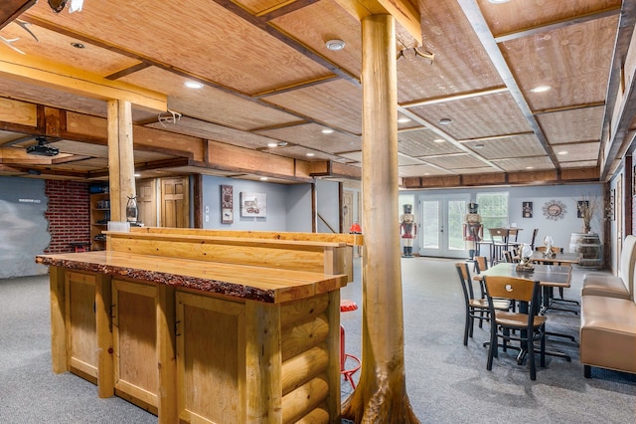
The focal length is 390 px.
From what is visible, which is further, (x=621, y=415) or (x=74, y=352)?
(x=74, y=352)

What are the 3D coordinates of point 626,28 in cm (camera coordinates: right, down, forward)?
(187, -111, 235)

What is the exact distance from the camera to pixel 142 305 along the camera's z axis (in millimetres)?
2623

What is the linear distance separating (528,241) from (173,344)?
10.9 m

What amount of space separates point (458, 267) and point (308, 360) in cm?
251

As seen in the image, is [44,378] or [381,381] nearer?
[381,381]

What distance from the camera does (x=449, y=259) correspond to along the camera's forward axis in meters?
11.8

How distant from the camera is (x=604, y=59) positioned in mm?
2891

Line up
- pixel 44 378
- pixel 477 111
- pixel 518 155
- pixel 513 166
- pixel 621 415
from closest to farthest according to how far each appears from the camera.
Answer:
1. pixel 621 415
2. pixel 44 378
3. pixel 477 111
4. pixel 518 155
5. pixel 513 166

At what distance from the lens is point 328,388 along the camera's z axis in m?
2.21

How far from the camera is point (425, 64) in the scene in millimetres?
3043

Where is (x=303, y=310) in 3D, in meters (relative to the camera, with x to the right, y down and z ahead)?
(-0.08, 0.51, 2.02)

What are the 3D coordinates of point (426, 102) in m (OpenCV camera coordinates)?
(1.12, -1.13, 3.98)

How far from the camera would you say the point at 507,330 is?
3.97 m

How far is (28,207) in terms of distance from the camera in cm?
834

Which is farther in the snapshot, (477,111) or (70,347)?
(477,111)

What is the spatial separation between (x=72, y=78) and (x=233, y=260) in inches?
82.1

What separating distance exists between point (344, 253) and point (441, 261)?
9698 millimetres

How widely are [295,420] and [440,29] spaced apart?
2.46 metres

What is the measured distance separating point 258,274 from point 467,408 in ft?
5.70

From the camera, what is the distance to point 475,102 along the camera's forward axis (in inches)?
157

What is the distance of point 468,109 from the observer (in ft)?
14.1

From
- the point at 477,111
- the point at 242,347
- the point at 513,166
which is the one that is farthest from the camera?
the point at 513,166
